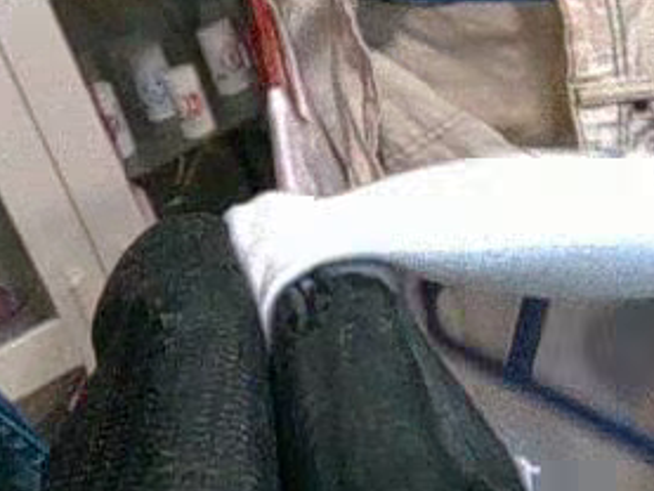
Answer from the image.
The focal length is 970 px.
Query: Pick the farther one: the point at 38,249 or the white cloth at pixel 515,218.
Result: The point at 38,249.
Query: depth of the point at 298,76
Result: 0.592 m.
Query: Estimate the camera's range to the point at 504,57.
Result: 0.628 m.
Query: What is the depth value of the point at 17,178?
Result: 0.876 m.
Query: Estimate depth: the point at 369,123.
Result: 0.623 m.
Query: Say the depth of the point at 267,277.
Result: 0.080 m.
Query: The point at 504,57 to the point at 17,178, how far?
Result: 0.477 m.
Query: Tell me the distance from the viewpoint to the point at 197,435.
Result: 0.062 m.
